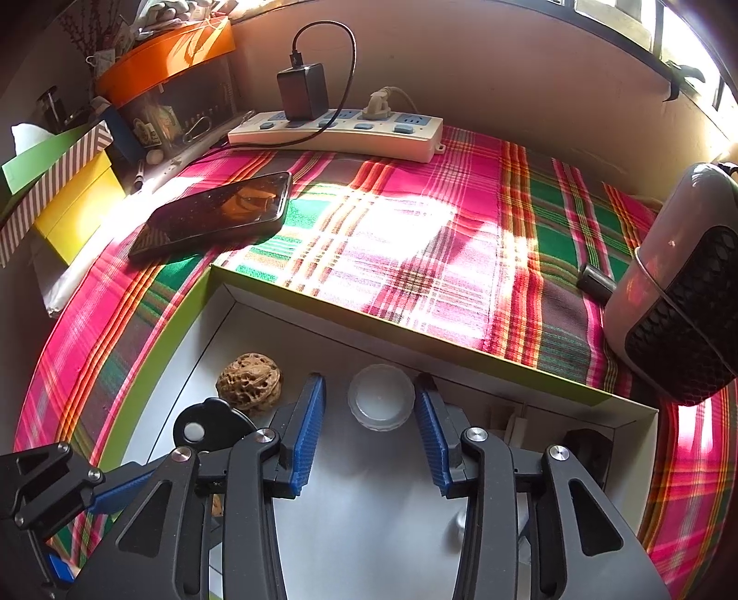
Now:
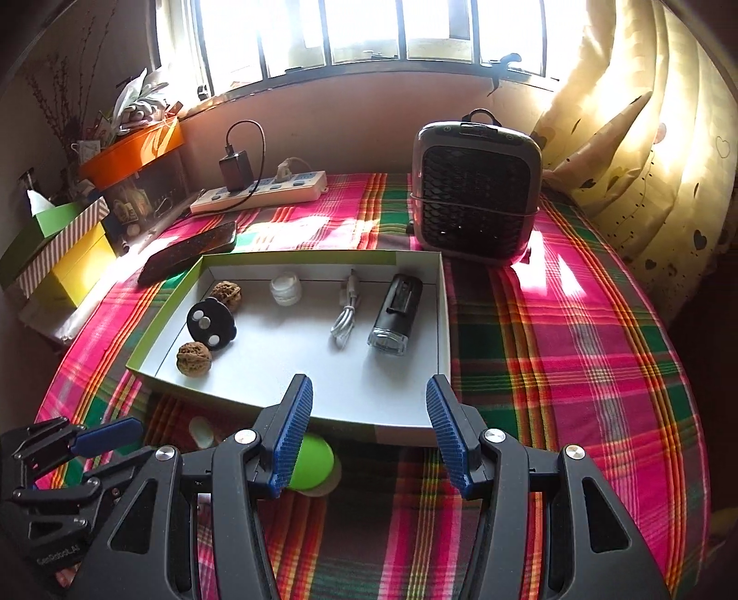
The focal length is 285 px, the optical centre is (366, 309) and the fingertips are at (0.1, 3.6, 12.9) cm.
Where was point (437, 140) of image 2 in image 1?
[727, 216]
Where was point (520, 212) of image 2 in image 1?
[736, 371]
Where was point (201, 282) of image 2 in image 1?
[210, 311]
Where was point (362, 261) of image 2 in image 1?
[536, 385]
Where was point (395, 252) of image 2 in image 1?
[599, 392]
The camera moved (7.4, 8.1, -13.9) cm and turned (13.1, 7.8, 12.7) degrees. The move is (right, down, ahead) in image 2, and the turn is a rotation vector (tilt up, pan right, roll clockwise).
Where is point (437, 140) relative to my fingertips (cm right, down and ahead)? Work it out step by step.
Match in image 1: (727, 216)
Lens distortion: too large to triangulate
Depth by eye ≈ 19.7 cm
Right of the camera ≈ 5.7 cm
Down from the camera ≈ -13.7 cm
Offset = (right, down, depth) - fingertips = (5.7, -13.7, 19.7) - (0.1, 3.6, 12.9) = (5.6, -17.3, 6.8) cm
Between the fingers? no
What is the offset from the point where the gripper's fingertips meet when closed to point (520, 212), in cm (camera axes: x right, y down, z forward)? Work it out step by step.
Match in image 1: (736, 371)
Lens distortion: too large to triangulate
Depth by eye ≈ 20.3 cm
Right of the camera ≈ 12.8 cm
Down from the camera ≈ -8.1 cm
Offset = (right, down, depth) - fingertips = (12.8, -8.1, 20.3) - (0.1, 3.6, 12.9) = (12.7, -11.7, 7.4) cm
Between the fingers? no
